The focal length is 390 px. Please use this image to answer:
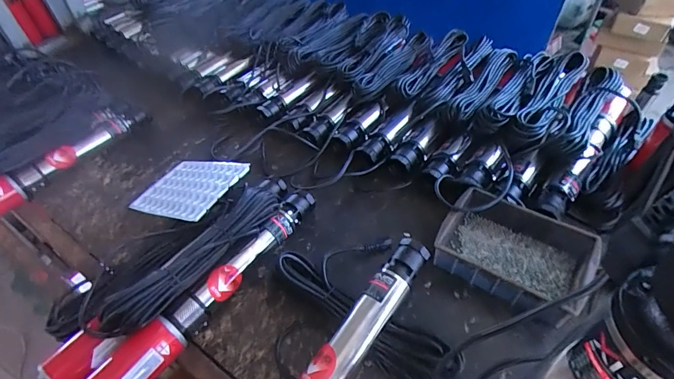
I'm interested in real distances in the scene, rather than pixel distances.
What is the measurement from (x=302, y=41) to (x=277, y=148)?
39.6 centimetres

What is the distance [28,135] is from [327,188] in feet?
2.52

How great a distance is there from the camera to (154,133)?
1.08m

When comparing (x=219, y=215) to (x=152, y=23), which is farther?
(x=152, y=23)

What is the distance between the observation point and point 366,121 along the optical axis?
3.266 ft

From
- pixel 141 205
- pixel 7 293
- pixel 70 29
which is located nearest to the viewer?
pixel 141 205

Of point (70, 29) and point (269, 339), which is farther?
point (70, 29)

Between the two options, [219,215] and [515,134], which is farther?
[515,134]

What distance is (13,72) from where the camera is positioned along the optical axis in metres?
1.11

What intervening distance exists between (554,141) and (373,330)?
57.7 centimetres

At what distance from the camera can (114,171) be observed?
3.244 ft

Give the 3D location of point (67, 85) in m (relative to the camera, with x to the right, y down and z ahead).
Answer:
(-0.838, -0.325, 1.169)

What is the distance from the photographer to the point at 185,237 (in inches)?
29.64

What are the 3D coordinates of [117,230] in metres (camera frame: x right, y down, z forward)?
(-0.505, 0.094, 0.868)

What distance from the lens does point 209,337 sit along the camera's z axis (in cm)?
67.8

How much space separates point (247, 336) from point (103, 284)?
0.32 m

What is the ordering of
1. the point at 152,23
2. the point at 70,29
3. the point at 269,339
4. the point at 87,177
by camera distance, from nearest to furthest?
the point at 269,339 < the point at 87,177 < the point at 152,23 < the point at 70,29

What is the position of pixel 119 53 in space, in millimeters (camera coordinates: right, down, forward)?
(-800, -499, 1389)

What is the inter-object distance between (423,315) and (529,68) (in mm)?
738

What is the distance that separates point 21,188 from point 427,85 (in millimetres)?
1044

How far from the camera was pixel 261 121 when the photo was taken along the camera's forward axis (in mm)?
1067

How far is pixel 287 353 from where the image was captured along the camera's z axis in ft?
2.17

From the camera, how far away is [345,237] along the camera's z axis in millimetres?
831
